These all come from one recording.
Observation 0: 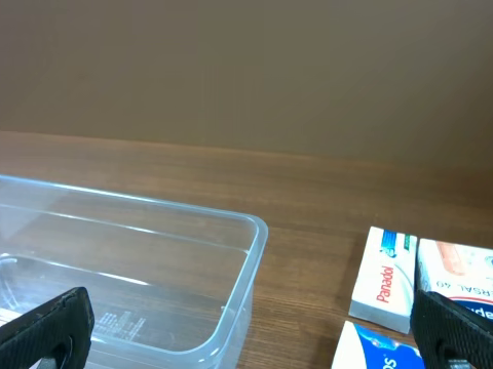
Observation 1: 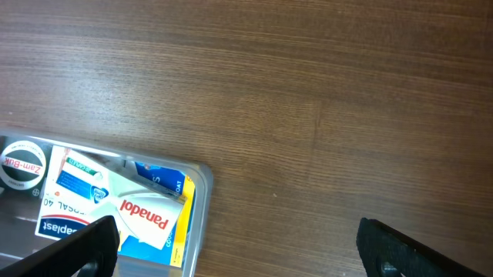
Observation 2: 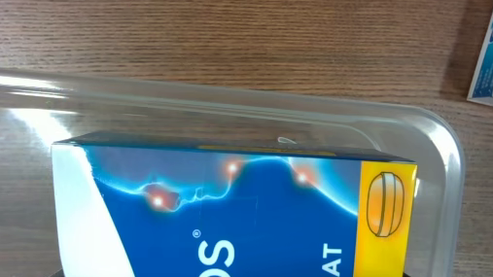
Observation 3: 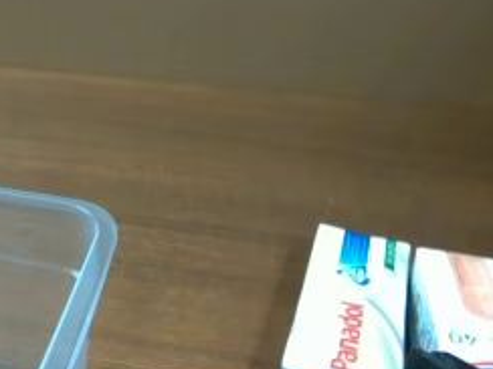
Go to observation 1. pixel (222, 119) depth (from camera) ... 11.6in
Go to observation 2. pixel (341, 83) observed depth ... 7.4in
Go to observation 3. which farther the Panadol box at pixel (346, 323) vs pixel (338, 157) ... pixel (338, 157)
